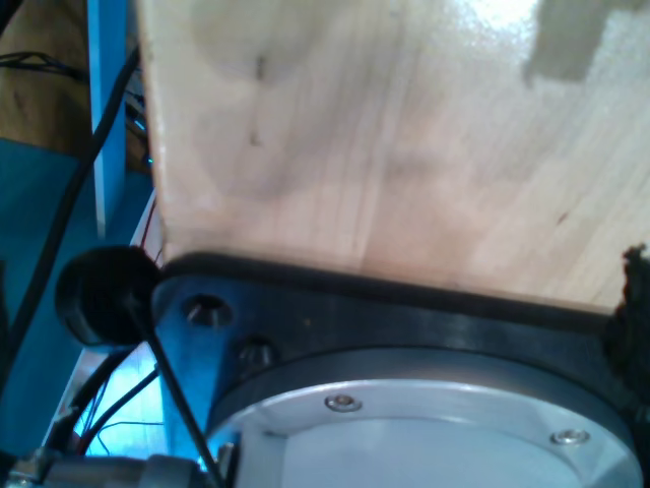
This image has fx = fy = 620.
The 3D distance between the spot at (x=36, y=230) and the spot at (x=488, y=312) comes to 44 inches.
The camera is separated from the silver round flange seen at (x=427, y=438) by 6 inches.
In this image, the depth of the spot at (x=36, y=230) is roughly 44 inches.
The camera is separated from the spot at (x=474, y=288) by 5 inches.
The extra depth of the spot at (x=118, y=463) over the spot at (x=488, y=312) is 1 inch.
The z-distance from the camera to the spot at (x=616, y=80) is 4 inches.
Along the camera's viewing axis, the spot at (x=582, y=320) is 5 inches out.
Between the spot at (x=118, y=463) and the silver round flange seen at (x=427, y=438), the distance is 3 inches.
